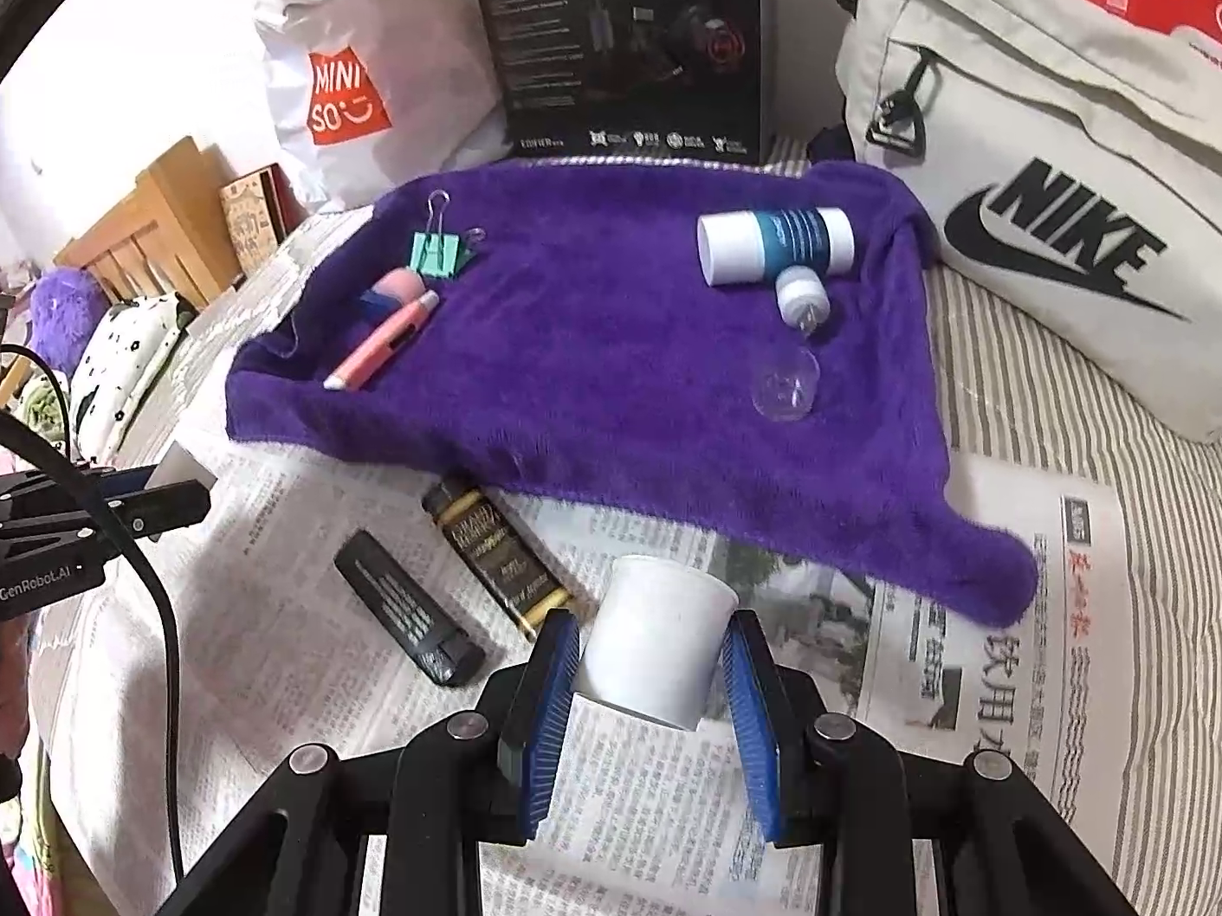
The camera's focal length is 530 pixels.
How about the white cup @ (662,613), does it exceed 0.05 m across?
A: Yes
B: No
B: No
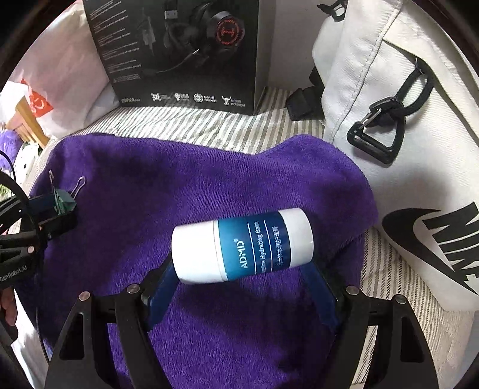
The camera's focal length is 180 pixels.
How about the blue label @ (255,243), does it exceed 0.06 m across?
A: No
B: Yes
A: No
